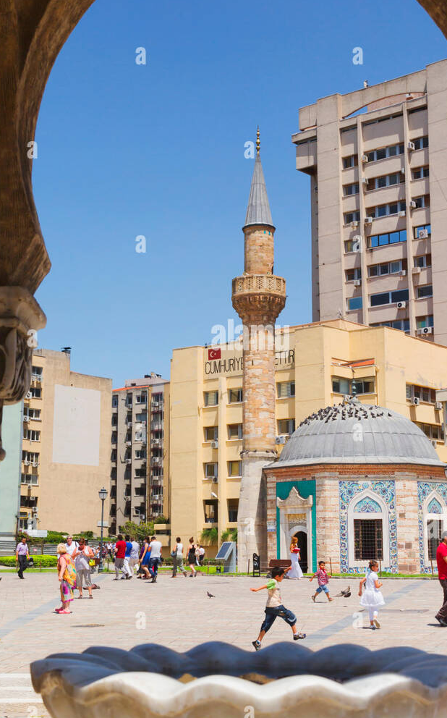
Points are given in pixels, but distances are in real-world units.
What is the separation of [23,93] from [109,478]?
75.0m

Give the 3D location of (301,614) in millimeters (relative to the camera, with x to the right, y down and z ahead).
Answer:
(1542, 5008, 17858)

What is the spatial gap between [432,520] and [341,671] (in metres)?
33.9

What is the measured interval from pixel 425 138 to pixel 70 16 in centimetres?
5843

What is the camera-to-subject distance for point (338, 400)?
5280 centimetres

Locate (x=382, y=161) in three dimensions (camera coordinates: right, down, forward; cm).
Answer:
(1092, -1359, 6279)

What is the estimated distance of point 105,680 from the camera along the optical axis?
3.15 meters

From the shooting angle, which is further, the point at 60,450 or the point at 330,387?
the point at 60,450

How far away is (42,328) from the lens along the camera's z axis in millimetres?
4952

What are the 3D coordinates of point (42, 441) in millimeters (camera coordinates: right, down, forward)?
(-13774, 6254, 69973)

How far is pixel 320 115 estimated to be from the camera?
6647 cm

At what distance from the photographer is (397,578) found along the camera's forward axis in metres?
32.2

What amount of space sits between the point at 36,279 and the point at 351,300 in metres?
60.7

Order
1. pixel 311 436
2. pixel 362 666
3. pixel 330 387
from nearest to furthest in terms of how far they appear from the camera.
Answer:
pixel 362 666
pixel 311 436
pixel 330 387

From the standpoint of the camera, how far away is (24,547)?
31354 mm

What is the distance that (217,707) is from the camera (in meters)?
2.98

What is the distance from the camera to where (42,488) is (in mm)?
69040

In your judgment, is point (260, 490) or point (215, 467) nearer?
point (260, 490)

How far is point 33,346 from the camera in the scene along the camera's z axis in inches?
203

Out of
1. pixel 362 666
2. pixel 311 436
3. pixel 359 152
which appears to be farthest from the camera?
pixel 359 152

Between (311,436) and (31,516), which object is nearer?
(311,436)

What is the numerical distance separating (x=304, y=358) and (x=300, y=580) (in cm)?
2208

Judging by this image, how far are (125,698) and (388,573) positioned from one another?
3312 cm
